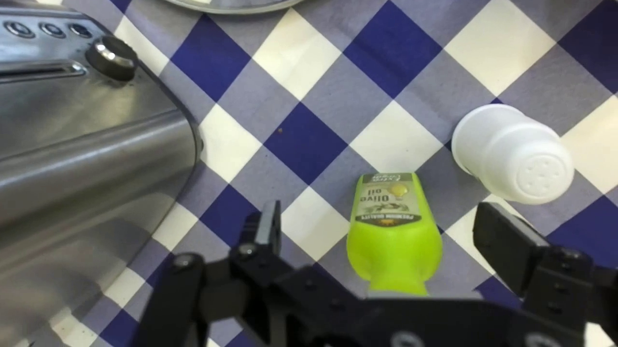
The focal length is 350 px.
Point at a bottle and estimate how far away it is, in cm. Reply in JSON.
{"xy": [393, 241], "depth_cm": 15.0}
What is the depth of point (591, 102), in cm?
20.4
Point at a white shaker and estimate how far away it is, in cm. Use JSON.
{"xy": [516, 153], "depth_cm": 15.3}
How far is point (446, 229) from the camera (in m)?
0.240
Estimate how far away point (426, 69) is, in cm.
21.7
